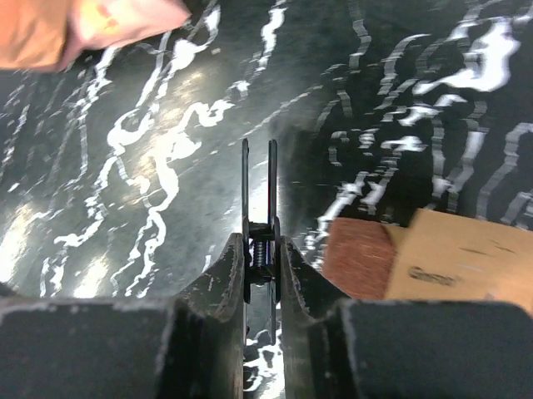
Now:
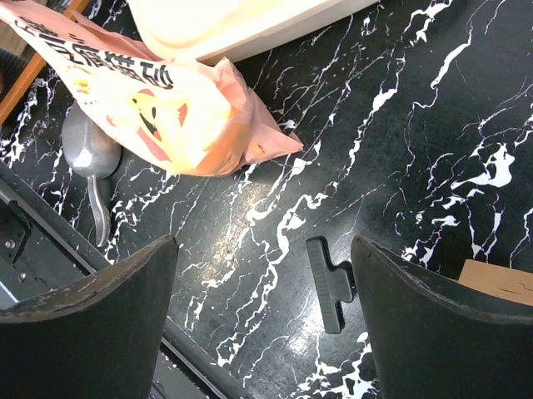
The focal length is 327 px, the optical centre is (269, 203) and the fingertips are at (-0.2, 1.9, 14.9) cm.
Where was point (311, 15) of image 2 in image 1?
out of view
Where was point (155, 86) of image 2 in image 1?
out of view
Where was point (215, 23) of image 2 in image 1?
out of view
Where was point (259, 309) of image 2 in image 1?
[143, 273]
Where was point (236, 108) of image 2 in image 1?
out of view
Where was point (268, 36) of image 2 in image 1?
out of view
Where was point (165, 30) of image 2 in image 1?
out of view
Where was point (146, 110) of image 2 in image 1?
out of view
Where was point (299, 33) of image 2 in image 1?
out of view
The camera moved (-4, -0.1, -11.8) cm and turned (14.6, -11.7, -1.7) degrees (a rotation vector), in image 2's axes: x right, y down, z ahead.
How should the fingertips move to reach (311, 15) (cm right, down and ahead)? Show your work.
In image 1: out of view, so can't triangulate
Estimated depth: about 28.1 cm
Right of the camera = (x - centre x) * depth / focal length = (311 - 269) * 28.1 / 327 = 3.6 cm
Down from the camera = (y - centre y) * depth / focal length = (15 - 203) * 28.1 / 327 = -16.2 cm
From the fingertips = (right, down, depth) - fingertips = (3.6, -16.2, 28.1) - (-0.2, 1.9, 14.9) = (3.8, -18.1, 13.2) cm
Between the fingers? no
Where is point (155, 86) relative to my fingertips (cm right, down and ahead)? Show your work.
In image 1: out of view, so can't triangulate
Estimated depth: about 26.0 cm
Right of the camera = (x - centre x) * depth / focal length = (155 - 269) * 26.0 / 327 = -9.1 cm
Down from the camera = (y - centre y) * depth / focal length = (86 - 203) * 26.0 / 327 = -9.3 cm
From the fingertips = (right, down, depth) - fingertips = (-9.1, -9.3, 26.0) - (-0.2, 1.9, 14.9) = (-8.9, -11.2, 11.1) cm
Between the fingers? no
